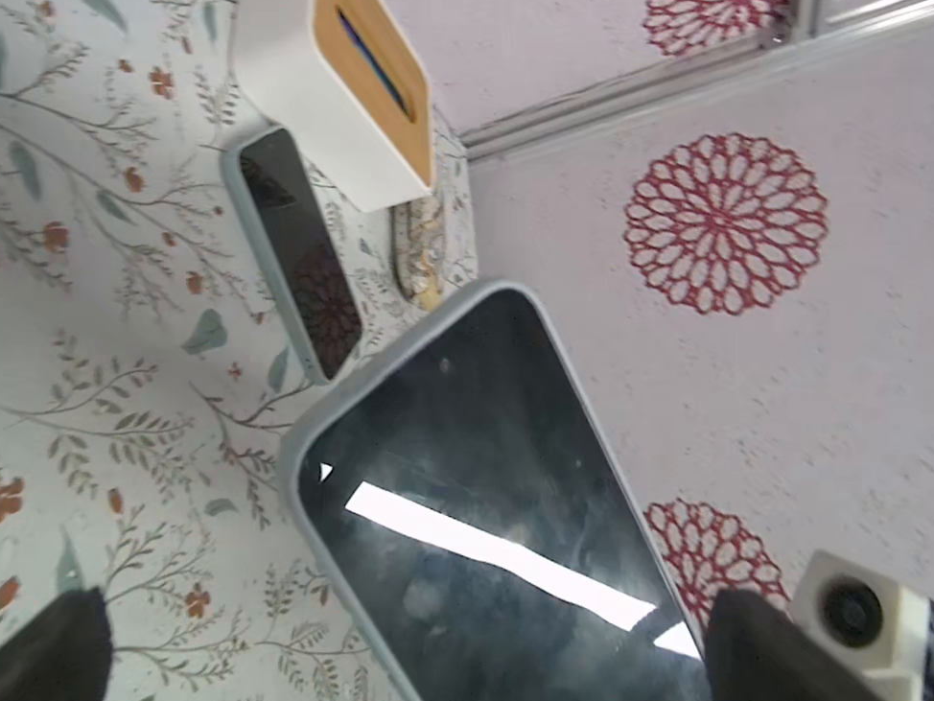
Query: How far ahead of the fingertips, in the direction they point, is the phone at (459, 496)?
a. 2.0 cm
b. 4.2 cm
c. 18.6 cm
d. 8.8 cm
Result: b
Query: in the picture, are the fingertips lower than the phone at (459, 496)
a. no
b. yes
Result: b
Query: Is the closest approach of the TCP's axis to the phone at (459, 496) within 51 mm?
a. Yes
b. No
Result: a
